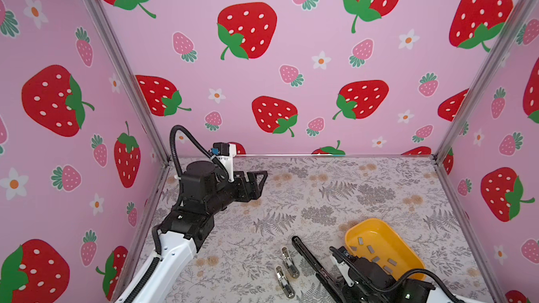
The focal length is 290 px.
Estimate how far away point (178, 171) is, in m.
0.556
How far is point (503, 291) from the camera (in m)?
0.917
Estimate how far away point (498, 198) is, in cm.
92.3
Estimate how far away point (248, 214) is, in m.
1.057
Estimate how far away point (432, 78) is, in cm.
100.8
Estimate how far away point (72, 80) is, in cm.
74.5
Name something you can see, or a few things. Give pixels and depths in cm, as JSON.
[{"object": "black stapler", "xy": [323, 275], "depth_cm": 88.2}]
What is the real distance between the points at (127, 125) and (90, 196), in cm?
29.3
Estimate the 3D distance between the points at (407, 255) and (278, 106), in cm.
68.6
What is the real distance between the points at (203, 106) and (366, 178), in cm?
69.7
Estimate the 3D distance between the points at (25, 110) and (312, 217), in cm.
82.8
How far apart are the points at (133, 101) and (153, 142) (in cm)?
20.5
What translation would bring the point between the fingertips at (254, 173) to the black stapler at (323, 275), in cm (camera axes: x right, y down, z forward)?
19.6, 30.9, 11.3
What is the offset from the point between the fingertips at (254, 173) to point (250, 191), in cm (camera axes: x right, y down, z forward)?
0.0, 4.6, -8.0
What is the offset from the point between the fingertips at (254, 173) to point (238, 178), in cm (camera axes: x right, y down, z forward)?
-2.4, 1.6, -10.8
